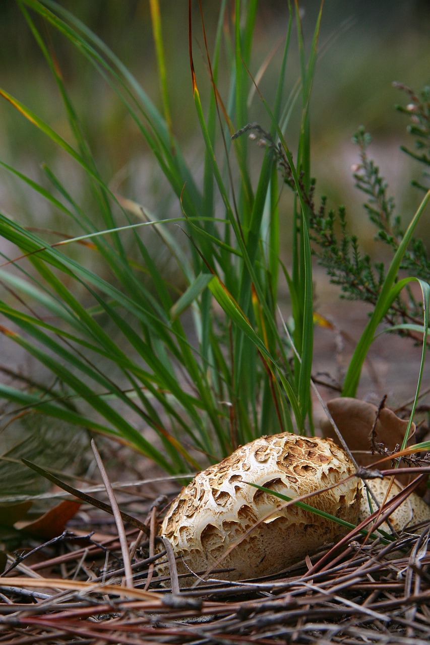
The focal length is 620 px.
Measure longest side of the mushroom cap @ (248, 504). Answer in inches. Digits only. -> 3.0
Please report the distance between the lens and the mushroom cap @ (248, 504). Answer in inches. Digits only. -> 8.4
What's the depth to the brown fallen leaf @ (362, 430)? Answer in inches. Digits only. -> 10.5
